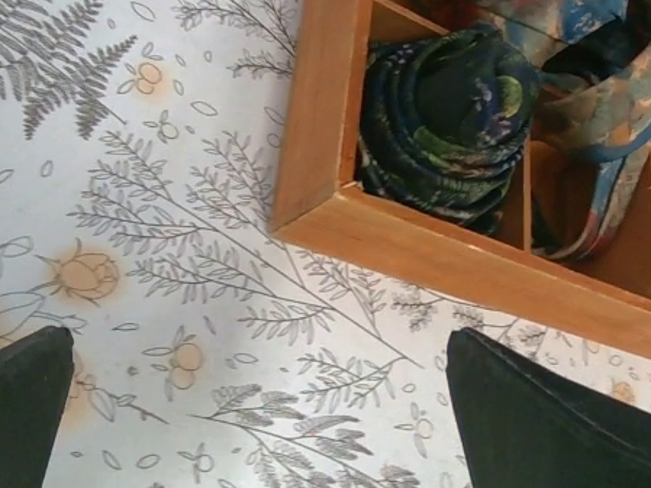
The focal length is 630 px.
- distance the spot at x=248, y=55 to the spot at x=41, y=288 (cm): 13
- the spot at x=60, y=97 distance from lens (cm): 22
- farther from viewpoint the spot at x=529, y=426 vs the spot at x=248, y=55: spot at x=248, y=55
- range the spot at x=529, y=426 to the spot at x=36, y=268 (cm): 16
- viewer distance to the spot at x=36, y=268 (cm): 20
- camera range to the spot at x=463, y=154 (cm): 22
